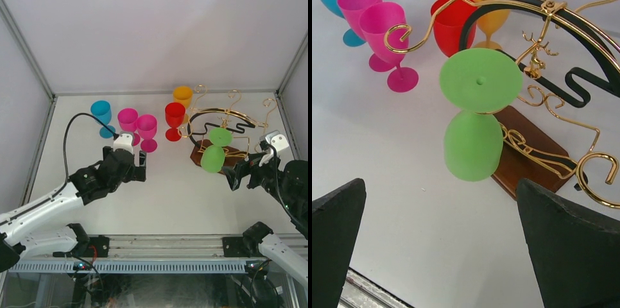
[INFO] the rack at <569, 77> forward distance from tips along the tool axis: 6.0 inches
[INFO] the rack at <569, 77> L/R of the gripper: right
